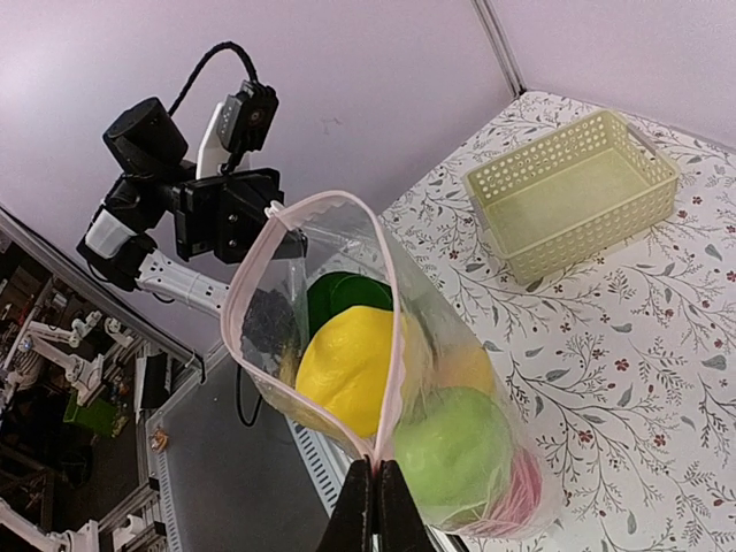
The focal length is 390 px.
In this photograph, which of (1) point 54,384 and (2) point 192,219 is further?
(1) point 54,384

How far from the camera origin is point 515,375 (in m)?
0.465

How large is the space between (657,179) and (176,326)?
946 mm

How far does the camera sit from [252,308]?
0.698ft

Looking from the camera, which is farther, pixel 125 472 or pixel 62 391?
pixel 62 391

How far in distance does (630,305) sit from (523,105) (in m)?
0.565

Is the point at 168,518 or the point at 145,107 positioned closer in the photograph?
the point at 145,107

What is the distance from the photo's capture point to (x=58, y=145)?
50.9 cm

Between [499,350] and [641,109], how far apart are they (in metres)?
0.554

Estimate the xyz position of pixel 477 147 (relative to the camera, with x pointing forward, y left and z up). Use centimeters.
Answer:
(78.9, -23.1, 27.0)

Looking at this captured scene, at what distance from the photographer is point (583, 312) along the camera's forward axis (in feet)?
1.514

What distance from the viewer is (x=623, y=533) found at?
0.926ft

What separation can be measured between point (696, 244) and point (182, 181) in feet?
2.061

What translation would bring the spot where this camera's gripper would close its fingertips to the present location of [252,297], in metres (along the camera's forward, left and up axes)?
(0.121, 0.067, 0.039)

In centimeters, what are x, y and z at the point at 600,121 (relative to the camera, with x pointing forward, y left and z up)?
(54.7, -38.8, 25.7)

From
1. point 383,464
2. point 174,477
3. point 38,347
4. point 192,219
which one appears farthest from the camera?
point 38,347

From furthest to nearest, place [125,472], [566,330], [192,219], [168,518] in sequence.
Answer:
[125,472]
[168,518]
[566,330]
[192,219]

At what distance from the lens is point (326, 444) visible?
21.62 inches

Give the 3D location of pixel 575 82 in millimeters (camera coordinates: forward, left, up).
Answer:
(694, -442, 412)

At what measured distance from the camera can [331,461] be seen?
526 millimetres

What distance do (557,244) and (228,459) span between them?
0.648 meters

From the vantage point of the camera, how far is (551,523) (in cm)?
32.8

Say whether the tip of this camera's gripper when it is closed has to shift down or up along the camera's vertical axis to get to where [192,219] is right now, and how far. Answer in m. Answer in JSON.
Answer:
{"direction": "up", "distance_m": 0.095}

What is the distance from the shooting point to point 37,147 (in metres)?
0.489

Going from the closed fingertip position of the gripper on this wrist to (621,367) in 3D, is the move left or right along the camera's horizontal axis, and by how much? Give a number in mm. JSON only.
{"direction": "right", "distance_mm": 298}

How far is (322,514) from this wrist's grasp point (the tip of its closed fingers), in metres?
0.484

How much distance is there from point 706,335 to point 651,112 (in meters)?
0.460
